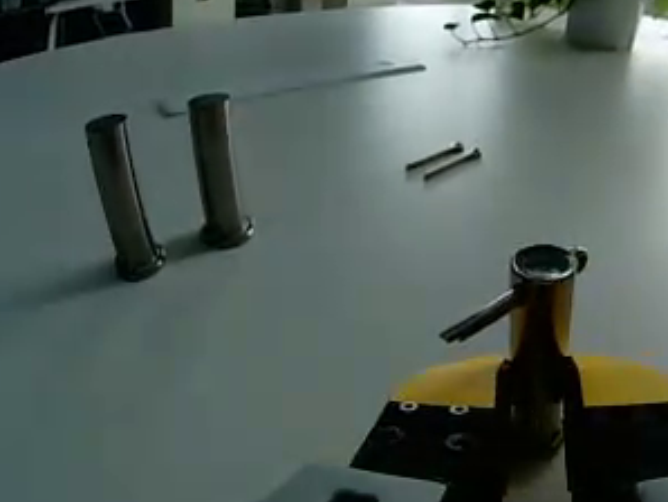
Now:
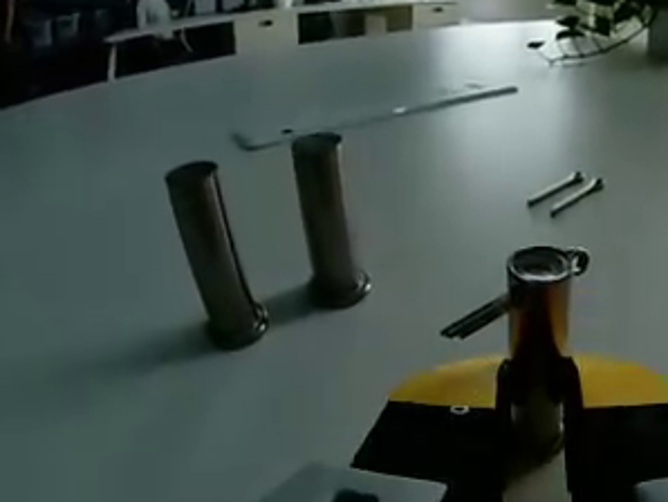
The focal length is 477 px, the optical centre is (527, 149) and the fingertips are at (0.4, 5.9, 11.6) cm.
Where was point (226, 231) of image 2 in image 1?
[131, 175]
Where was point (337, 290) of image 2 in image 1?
[224, 233]
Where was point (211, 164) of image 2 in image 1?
[122, 116]
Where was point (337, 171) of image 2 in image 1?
[224, 126]
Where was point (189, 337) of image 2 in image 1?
[99, 272]
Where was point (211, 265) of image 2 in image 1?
[119, 206]
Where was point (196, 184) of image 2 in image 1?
[109, 134]
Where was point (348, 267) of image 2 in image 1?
[234, 213]
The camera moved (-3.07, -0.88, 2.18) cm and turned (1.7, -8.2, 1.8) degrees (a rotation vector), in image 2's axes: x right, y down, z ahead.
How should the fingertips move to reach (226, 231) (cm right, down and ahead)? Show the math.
Match in image 1: (131, 175)
Lens distortion: too large to triangulate
Estimated depth ≈ 13.3 cm
Right of the camera ≈ -9.9 cm
Down from the camera ≈ 2.7 cm
From the fingertips = (right, down, depth) - fingertips = (-9.9, 2.7, 13.3) - (0.4, 5.9, 11.6) = (-10.3, -3.2, 1.7) cm
Between the fingers? no
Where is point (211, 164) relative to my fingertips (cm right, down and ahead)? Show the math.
Match in image 1: (122, 116)
Lens distortion: too large to triangulate
Estimated depth ≈ 13.2 cm
Right of the camera ≈ -10.4 cm
Down from the camera ≈ 0.5 cm
From the fingertips = (right, down, depth) - fingertips = (-10.4, 0.5, 13.2) - (0.4, 5.9, 11.6) = (-10.8, -5.4, 1.6) cm
Between the fingers? no
